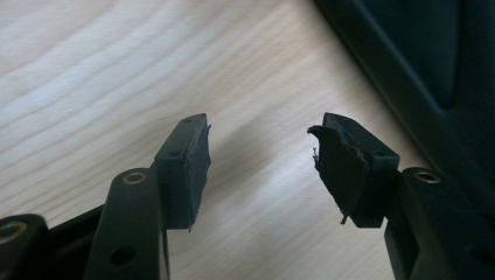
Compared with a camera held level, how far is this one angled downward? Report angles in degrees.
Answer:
79
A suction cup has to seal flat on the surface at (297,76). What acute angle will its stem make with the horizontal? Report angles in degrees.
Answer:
90
